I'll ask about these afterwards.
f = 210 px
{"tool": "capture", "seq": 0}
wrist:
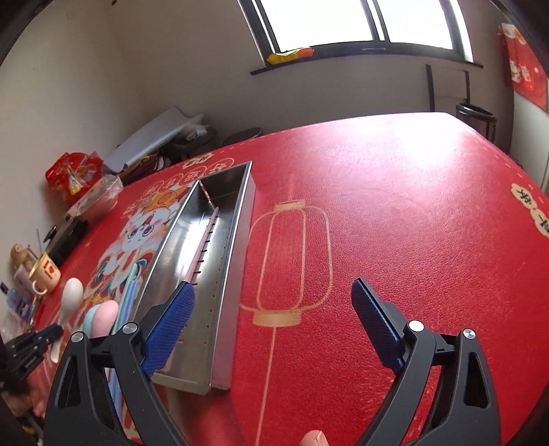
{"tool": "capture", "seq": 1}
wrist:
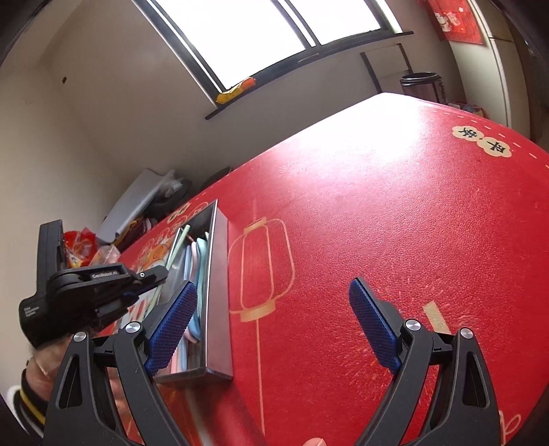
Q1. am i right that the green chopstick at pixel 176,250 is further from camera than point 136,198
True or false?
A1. False

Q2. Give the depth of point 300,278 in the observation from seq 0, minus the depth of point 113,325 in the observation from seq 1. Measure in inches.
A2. -6.2

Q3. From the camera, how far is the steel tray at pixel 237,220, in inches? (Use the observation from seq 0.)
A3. 7.8

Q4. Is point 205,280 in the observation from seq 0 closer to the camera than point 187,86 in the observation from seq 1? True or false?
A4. True

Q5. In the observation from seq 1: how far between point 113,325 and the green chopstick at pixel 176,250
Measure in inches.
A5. 10.5

